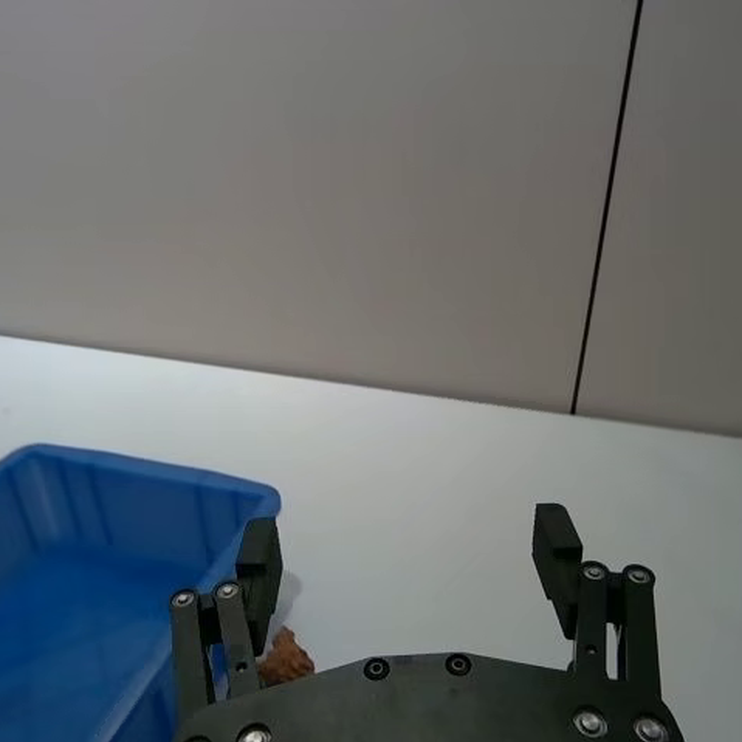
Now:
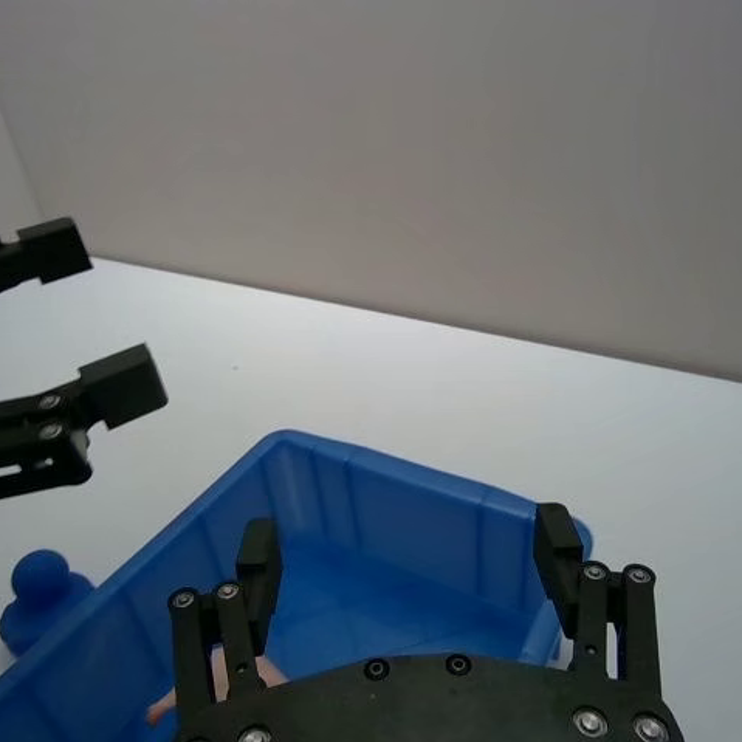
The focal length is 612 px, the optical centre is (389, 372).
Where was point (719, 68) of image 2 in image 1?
[398, 158]
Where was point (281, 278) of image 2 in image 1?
[62, 330]
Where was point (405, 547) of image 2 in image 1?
[147, 537]
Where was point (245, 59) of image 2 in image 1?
[17, 129]
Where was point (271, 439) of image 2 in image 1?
[21, 452]
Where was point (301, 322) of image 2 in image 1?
[80, 369]
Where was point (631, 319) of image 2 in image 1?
[365, 352]
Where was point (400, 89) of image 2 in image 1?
[161, 162]
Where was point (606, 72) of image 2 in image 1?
[321, 156]
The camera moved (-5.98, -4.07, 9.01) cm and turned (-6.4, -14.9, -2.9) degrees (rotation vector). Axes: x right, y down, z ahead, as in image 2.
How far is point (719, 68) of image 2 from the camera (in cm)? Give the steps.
Match in image 1: (398, 158)
Lens distortion: small
Corrected for the turn = (398, 158) rotated by (6.4, 14.9, 2.9) degrees = (580, 71)
Disparity in x = 580 − 719 = -139 px
Pixels from centre = 580 − 389 = 191 px
Depth = (focal length × move right − pixels from centre × move ahead) ÷ disparity = (612 × (-5.98) − 191 × 9.01) ÷ (-139) = (-3659.76 − 1720.91) ÷ (-139) = -5380.67 ÷ (-139) = 38.7 cm
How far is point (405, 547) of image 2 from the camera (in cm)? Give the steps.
Match in image 1: (147, 537)
Lens distortion: small
Corrected for the turn = (147, 537) rotated by (6.4, 14.9, 2.9) degrees = (315, 450)
Disparity in y = 450 − 547 = -97 px
Pixels from centre = 450 − 372 = 78 px
Depth = (focal length × move down − pixels from centre × move ahead) ÷ disparity = (612 × (-4.07) − 78 × 9.01) ÷ (-97) = (-2490.84 − 702.78) ÷ (-97) = -3193.62 ÷ (-97) = 32.9 cm
